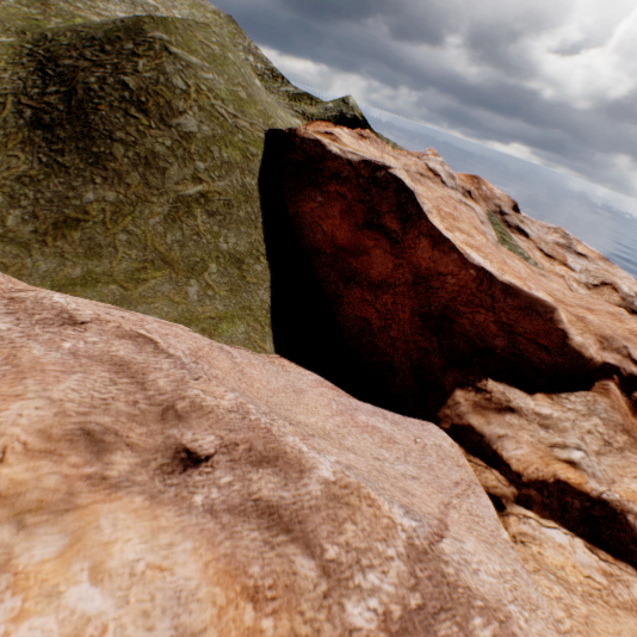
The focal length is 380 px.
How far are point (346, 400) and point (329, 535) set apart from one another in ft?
27.3

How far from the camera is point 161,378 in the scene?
1332 centimetres

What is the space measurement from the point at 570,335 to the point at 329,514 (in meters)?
18.9

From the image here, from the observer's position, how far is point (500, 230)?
33903 mm

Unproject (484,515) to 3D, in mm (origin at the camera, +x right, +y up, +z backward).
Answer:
(6448, -7645, -14982)

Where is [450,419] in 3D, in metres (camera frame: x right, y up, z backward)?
(6.86, -5.23, -20.03)

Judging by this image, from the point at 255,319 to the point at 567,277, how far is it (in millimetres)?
28675

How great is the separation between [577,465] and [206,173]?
2435 centimetres

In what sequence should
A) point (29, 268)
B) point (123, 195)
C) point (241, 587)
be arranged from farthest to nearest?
1. point (123, 195)
2. point (29, 268)
3. point (241, 587)

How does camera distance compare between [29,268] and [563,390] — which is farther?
[563,390]

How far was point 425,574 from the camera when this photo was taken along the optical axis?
33.3 feet

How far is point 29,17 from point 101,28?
513 inches

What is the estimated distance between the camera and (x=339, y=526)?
10.7 metres

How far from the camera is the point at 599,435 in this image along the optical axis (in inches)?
809

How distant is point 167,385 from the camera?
43.2ft

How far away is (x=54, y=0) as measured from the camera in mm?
34400

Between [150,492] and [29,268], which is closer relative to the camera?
[150,492]

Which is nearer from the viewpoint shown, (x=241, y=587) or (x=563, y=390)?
(x=241, y=587)

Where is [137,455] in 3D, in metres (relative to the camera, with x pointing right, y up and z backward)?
(-5.41, -4.08, -11.42)

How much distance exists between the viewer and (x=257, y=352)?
19.4 m

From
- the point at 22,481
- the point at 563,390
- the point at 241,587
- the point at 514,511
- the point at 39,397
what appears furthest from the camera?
the point at 563,390

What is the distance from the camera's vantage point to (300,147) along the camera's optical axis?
2422cm

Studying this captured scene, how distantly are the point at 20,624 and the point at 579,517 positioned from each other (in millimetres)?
19996
